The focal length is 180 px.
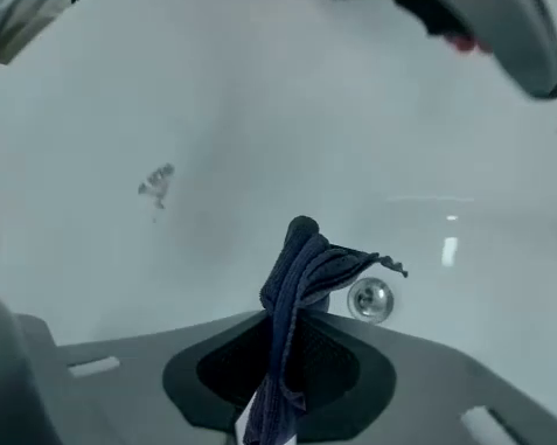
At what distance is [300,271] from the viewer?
9.9 cm

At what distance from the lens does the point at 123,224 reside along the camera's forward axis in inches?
4.58

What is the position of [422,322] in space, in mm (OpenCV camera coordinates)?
(207, 147, 190)

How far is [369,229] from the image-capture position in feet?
0.741

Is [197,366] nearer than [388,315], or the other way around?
[197,366]

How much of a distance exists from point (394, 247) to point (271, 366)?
220 mm

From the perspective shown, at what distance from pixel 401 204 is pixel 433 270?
0.369 feet

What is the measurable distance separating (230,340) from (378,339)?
0.065 m

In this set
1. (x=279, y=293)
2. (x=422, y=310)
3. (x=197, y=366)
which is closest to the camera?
(x=197, y=366)

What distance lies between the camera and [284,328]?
0.096 metres

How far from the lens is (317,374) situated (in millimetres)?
76

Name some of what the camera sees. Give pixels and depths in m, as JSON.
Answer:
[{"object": "round metal drain", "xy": [369, 298], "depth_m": 0.217}, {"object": "cloth", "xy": [304, 273], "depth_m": 0.099}]

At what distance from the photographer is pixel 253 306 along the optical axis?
0.190m

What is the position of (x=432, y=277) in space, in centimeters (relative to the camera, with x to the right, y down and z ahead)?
(22.7, 8.2, 20.3)

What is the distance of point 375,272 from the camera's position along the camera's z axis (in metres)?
0.222

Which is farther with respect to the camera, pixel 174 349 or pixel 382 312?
pixel 382 312

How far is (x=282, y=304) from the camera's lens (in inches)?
3.93
